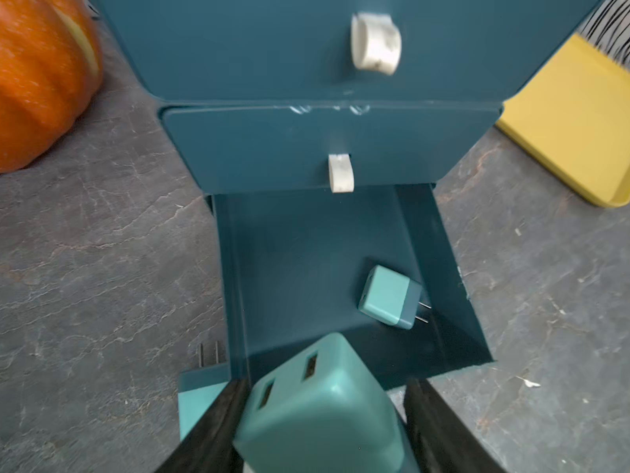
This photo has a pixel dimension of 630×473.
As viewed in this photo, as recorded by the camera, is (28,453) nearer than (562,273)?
Yes

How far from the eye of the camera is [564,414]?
0.233 m

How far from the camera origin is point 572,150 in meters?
0.345

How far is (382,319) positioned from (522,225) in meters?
0.215

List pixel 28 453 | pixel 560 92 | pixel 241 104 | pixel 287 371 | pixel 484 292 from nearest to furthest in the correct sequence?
pixel 287 371, pixel 241 104, pixel 28 453, pixel 484 292, pixel 560 92

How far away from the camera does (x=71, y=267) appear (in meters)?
0.241

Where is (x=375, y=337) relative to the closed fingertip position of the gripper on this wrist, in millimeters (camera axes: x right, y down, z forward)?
(51, 36, 147)

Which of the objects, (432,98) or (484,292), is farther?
(484,292)

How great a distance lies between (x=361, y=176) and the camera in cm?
19.2

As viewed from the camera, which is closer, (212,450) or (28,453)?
(212,450)

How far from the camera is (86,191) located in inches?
10.49

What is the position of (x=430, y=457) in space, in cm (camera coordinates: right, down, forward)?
(3.3, 5.8, 7.2)

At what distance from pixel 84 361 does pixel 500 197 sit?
442 millimetres

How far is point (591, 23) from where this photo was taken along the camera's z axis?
0.487 metres

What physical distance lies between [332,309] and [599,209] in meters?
0.368

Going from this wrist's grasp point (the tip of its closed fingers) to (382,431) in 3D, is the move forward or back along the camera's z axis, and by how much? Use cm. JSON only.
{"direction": "back", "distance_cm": 2.2}

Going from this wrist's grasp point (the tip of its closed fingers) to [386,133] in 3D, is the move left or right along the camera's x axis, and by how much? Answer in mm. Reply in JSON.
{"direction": "right", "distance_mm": 37}

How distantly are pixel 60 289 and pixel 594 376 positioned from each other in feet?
1.648

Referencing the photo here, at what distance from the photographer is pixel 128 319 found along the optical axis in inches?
9.08

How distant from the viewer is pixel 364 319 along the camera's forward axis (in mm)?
246

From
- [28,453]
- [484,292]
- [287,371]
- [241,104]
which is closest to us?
[287,371]

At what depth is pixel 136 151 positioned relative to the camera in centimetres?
28.6

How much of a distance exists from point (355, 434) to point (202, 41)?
132 millimetres

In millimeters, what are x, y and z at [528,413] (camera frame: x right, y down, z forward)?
(196, 152, 231)

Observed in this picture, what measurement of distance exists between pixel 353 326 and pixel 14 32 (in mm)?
324

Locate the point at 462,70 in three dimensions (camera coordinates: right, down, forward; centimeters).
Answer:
(7.0, -7.4, 12.3)

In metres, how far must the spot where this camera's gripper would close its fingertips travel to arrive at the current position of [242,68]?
0.122
